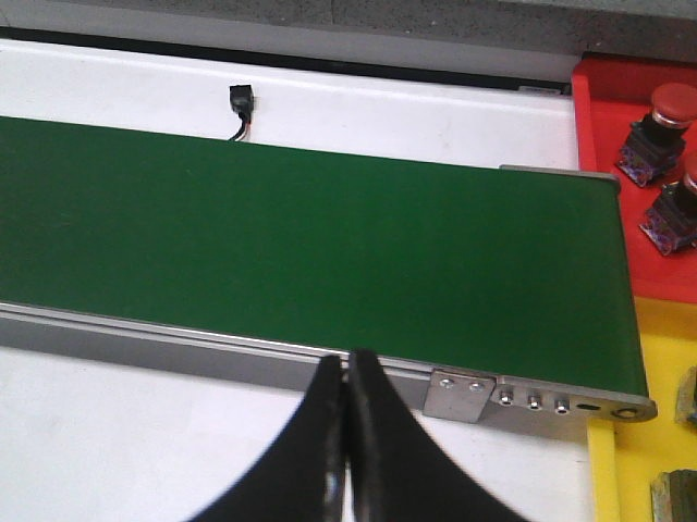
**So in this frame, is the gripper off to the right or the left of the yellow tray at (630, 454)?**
Left.

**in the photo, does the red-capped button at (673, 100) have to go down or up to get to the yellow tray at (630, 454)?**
Down.

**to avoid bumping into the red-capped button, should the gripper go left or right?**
Left.

